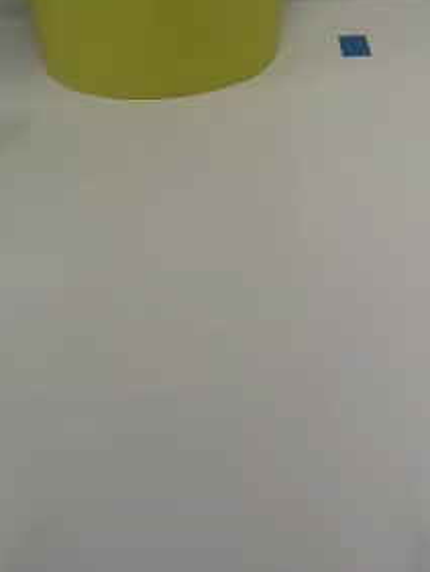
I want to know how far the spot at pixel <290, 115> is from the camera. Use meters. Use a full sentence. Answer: The distance from the camera to the spot at pixel <290, 115> is 0.45 meters.
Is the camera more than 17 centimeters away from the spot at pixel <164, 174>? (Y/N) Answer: Y
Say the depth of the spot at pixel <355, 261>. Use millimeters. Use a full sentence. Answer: The distance from the camera to the spot at pixel <355, 261> is 336 millimeters.
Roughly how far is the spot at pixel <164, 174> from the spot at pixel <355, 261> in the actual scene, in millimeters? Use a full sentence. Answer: The estimated distance from the spot at pixel <355, 261> to the spot at pixel <164, 174> is 118 millimeters.
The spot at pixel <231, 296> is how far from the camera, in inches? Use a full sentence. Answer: The camera is separated from the spot at pixel <231, 296> by 13 inches.
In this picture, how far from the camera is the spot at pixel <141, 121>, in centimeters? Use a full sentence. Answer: Along the camera's viewing axis, the spot at pixel <141, 121> is 45 centimeters out.
